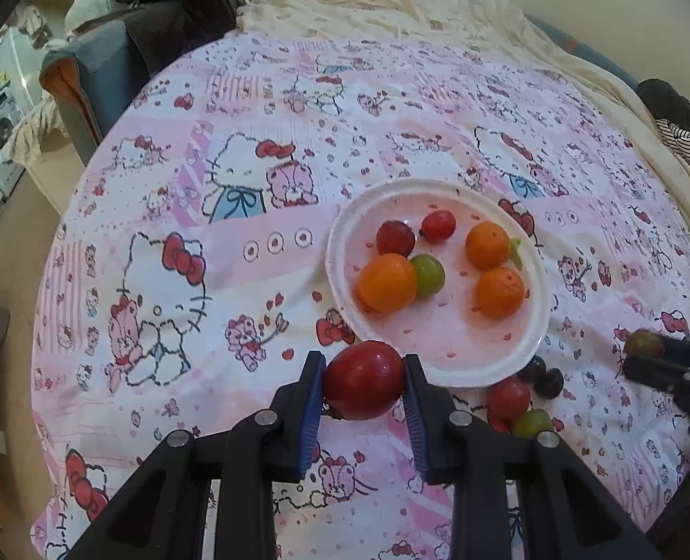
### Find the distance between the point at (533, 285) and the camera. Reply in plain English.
The range from the camera to the point at (533, 285) is 23.2 centimeters.

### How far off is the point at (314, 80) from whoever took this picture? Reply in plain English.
Along the camera's viewing axis, the point at (314, 80) is 39.5 centimeters out.

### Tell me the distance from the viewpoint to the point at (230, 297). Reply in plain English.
The point at (230, 297) has a depth from the camera of 21.9 centimeters.

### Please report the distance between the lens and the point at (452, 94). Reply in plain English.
Judging by eye, the point at (452, 94) is 39.9 centimeters from the camera.

